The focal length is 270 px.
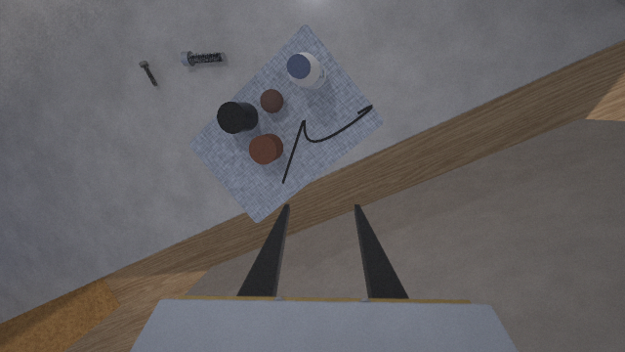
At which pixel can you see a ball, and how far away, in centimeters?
(271, 101), 44.7 centimeters

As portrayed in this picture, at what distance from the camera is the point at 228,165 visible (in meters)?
0.532

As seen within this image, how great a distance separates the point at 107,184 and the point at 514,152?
137.2cm

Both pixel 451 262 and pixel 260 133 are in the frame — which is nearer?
pixel 260 133

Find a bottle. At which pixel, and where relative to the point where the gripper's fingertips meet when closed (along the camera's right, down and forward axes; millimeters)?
(306, 70), offset (-15, -159, 178)

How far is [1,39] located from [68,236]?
1.436 ft

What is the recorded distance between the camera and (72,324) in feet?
5.207

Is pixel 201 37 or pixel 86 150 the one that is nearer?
pixel 201 37

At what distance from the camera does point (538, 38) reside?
0.392 m

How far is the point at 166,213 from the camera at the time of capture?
0.587 metres

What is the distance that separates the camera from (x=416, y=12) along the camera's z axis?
413 millimetres

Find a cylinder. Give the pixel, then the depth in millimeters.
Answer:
(266, 149), 467 millimeters

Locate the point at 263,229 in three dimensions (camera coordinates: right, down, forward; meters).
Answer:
(-0.272, 0.294, 1.509)

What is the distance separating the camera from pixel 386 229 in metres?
1.008

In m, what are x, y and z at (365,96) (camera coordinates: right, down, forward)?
(0.088, -0.132, 0.455)

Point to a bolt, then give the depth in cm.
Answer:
(200, 58), 47.3 cm

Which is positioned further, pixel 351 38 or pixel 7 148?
pixel 7 148

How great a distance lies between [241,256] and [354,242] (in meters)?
0.790

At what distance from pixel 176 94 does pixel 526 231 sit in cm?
82.7

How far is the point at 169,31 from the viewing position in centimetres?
49.1

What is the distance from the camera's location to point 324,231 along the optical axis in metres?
1.296
